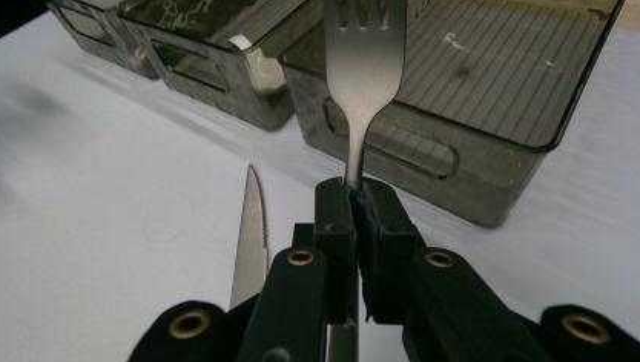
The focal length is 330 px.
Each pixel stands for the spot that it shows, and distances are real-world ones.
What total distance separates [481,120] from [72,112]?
38.6 centimetres

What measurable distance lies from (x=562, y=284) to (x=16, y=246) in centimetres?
36.9

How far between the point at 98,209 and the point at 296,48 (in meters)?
0.198

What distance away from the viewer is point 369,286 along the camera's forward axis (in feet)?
0.249

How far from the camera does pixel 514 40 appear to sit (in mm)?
291

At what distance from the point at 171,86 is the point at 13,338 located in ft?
0.756

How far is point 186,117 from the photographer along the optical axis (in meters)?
0.304

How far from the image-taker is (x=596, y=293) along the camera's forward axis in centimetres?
17.1

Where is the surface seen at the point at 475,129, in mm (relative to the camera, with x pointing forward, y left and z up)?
(149, -69, 23)

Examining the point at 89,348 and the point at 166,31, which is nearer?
the point at 89,348

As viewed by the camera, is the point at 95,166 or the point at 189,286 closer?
the point at 189,286

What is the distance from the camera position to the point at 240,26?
377 mm

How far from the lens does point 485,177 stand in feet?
0.551

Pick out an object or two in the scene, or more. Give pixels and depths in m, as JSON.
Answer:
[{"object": "fork", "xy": [362, 88], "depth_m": 0.093}]

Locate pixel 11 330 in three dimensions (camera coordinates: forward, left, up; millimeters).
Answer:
(213, 199, -97)

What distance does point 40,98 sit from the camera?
14.30 inches

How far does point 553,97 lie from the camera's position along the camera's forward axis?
0.249m

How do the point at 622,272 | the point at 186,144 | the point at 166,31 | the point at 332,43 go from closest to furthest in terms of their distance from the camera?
the point at 332,43, the point at 622,272, the point at 166,31, the point at 186,144
